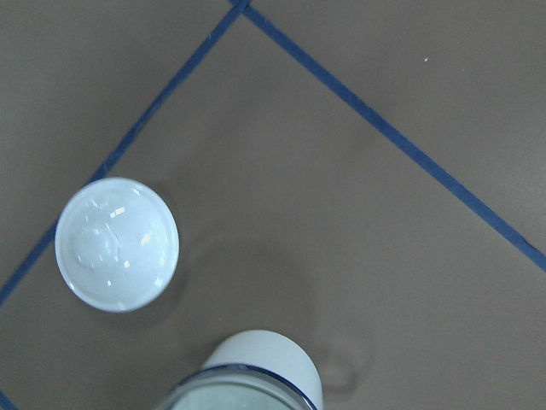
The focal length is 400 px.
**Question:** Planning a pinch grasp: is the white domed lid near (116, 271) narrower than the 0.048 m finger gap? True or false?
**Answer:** False.

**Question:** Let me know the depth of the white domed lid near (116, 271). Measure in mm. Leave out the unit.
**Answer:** 335

